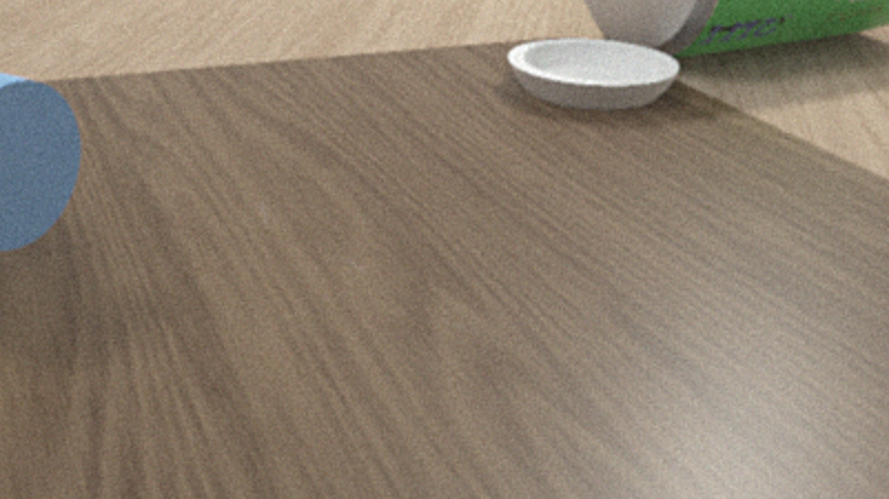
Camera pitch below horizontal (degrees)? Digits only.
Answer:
25
